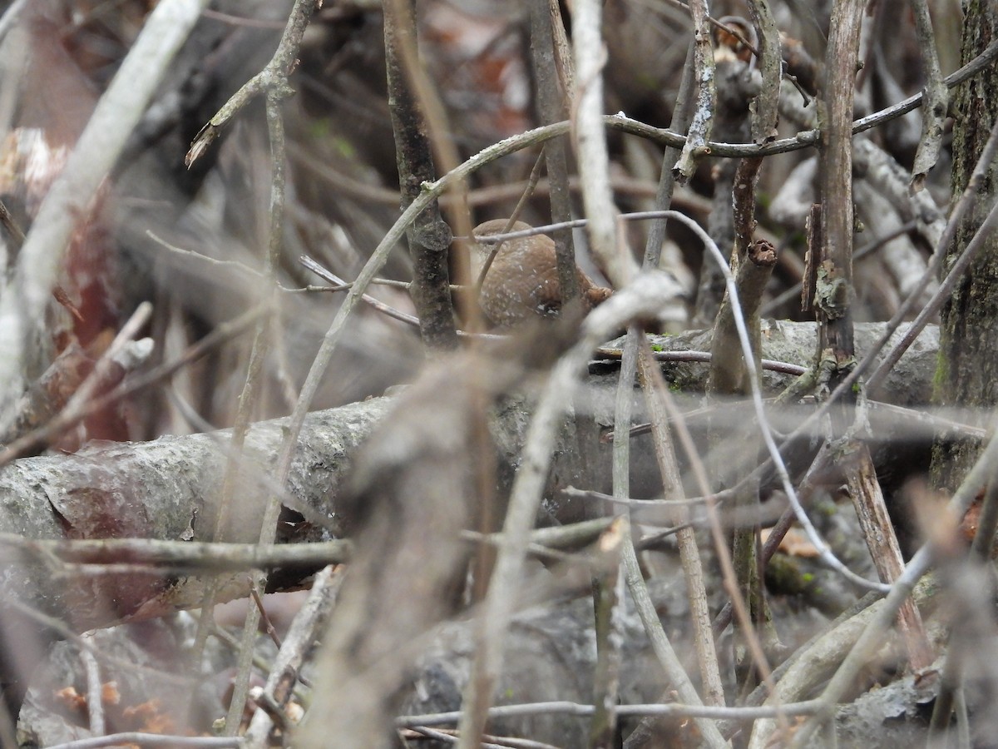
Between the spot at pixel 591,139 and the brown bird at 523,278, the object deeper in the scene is the brown bird at 523,278.
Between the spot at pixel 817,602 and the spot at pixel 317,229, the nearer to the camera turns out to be the spot at pixel 817,602.
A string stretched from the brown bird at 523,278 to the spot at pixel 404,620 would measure 16 inches.
